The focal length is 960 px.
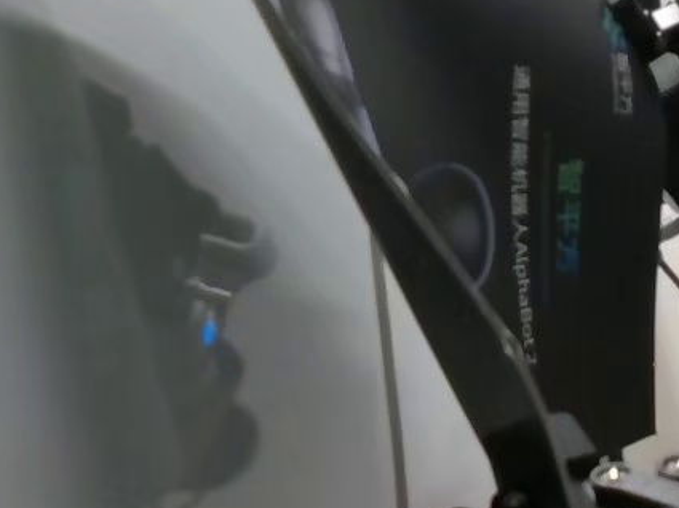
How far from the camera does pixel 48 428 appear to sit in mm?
205

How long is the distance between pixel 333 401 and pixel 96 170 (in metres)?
0.163

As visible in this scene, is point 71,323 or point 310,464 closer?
point 71,323

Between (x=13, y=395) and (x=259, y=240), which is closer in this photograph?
(x=13, y=395)

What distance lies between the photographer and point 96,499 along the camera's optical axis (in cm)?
21.8

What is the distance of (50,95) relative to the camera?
0.218 m

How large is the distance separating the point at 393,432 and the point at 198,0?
219 mm

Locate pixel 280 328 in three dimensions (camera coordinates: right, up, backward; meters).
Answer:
(-0.020, -0.025, -0.325)

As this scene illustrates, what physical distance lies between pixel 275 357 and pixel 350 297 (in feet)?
0.275

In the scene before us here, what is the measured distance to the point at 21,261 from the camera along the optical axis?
0.666 ft

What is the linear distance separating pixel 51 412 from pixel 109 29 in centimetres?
9.9

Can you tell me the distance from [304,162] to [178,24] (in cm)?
9.6

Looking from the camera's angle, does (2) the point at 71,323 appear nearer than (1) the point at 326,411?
Yes

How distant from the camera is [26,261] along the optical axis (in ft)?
0.670

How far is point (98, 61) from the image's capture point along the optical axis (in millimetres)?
238

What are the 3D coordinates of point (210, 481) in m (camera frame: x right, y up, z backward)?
(-0.036, -0.064, -0.268)

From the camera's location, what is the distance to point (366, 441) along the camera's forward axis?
39.4 cm

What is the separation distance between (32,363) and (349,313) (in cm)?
20.2

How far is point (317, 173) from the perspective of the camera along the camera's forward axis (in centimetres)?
37.4

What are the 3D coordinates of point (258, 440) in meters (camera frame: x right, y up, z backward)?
(-0.026, -0.058, -0.299)

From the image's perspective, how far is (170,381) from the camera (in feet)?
0.833
